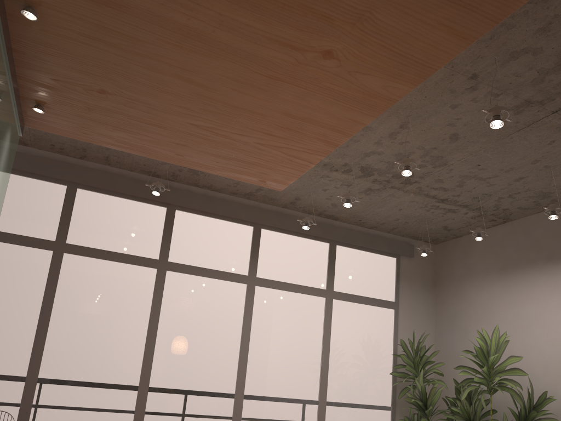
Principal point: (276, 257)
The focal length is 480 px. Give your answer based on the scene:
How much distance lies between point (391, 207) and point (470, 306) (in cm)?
163

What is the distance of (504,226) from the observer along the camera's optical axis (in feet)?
18.6

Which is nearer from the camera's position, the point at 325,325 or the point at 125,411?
the point at 125,411

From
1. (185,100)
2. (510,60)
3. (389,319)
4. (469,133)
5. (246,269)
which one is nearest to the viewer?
(185,100)

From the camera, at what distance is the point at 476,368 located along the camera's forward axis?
5675 mm

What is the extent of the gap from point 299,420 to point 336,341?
1011mm

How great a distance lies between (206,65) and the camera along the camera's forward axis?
2.03m

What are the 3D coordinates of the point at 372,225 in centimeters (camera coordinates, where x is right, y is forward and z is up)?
(122, 618, 41)

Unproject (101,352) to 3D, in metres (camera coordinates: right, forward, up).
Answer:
(-1.72, 4.75, -0.93)

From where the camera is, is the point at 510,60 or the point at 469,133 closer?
the point at 510,60

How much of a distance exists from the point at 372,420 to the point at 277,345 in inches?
59.9

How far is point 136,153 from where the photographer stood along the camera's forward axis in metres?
2.94

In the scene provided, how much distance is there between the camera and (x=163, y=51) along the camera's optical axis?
1968 mm

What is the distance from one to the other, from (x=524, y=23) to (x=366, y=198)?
2761 millimetres

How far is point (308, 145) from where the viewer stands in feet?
8.63

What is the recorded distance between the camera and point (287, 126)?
2458 mm

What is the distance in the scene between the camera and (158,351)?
4969mm

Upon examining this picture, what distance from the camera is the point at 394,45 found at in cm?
181

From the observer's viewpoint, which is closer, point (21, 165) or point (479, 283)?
point (21, 165)

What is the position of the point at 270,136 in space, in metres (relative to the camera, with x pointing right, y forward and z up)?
(-0.03, 2.57, 0.64)

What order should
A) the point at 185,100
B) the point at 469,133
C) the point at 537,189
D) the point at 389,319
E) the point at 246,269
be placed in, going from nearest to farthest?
1. the point at 185,100
2. the point at 469,133
3. the point at 537,189
4. the point at 246,269
5. the point at 389,319

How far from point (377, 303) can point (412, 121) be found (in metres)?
2.92

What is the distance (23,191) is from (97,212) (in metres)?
0.70
